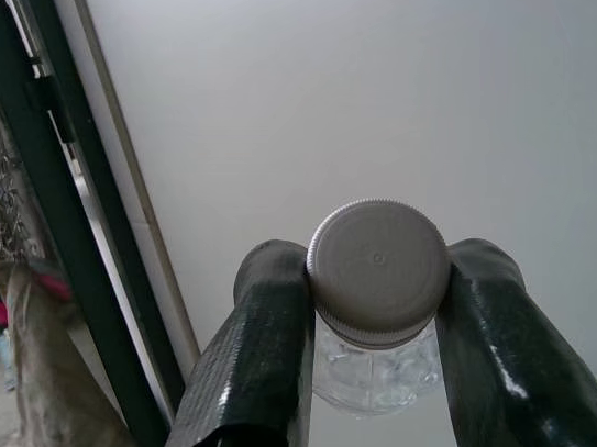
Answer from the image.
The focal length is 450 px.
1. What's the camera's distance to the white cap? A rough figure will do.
It's roughly 87 mm from the lens.
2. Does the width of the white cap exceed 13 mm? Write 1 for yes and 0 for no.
1
